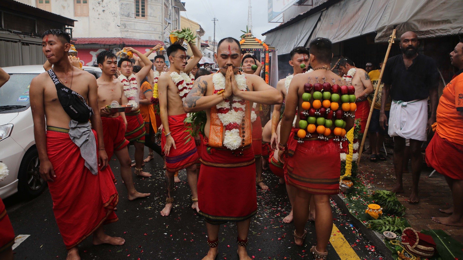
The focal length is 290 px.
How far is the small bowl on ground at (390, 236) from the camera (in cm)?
319.7
